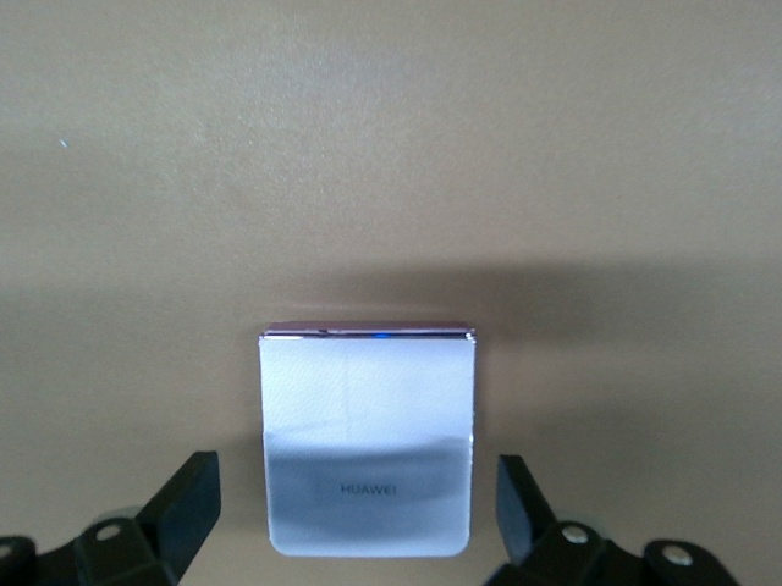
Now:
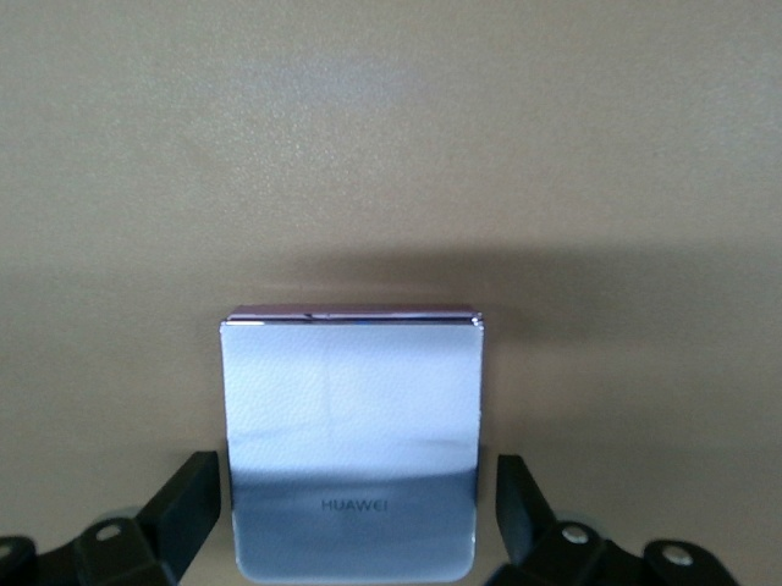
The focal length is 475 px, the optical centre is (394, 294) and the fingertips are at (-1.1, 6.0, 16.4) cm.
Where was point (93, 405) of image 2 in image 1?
[148, 405]
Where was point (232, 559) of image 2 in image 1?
[264, 537]
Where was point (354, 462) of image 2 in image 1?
[368, 453]
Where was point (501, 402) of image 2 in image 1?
[496, 400]
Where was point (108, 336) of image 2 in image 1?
[162, 347]
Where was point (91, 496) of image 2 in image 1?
[145, 482]
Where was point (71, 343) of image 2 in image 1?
[131, 353]
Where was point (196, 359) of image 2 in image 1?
[235, 367]
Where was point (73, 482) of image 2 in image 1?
[131, 470]
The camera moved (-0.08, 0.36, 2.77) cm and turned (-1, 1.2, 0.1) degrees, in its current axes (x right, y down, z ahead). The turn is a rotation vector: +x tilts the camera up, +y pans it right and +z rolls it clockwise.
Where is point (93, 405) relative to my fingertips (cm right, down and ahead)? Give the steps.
Match in image 1: (148, 405)
Lens distortion: small
With the camera's turn undone = (148, 405) rotated by (1, -1.2, -0.1) degrees = (136, 398)
Shift in x = 136 - 93 = 43 px
Pixels from centre = 136 - 394 = -258 px
Depth = (focal length · move right - pixels from centre · move ahead) / shift = (475 · (-0.08) - (-258) · 2.77) / 43 = (-38 - (-714.66)) / 43 = 676.66 / 43 = 15.7 cm
Right of the camera ≈ -10.1 cm
Down from the camera ≈ 3.7 cm
From the fingertips = (right, down, depth) - fingertips = (-10.1, 3.7, 15.7) - (-1.1, 6.0, 16.4) = (-9.0, -2.3, -0.7) cm
Is that point where the fingertips would close? no
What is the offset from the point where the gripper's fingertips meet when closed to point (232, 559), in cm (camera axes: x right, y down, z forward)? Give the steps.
Match in image 1: (264, 537)
Lens distortion: small
With the camera's turn undone = (264, 537) rotated by (1, -1.2, -0.1) degrees = (255, 528)
Shift in y = 528 - 559 = -31 px
Pixels from centre = 528 - 294 = 234 px
Depth = (focal length · move down - pixels from centre · move ahead) / shift = (475 · 0.36 - 234 · 2.77) / (-31) = (171 - 648.18) / (-31) = -477.18 / (-31) = 15.4 cm
Right of the camera = (x - centre x) · depth / focal length = (232 - 394) · 15.4 / 475 = -5.3 cm
Down from the camera = (y - centre y) · depth / focal length = (559 - 294) · 15.4 / 475 = 8.6 cm
From the fingertips = (right, down, depth) - fingertips = (-5.3, 8.6, 15.4) - (-1.1, 6.0, 16.4) = (-4.2, 2.6, -1.0) cm
Is that point where the fingertips would close? no
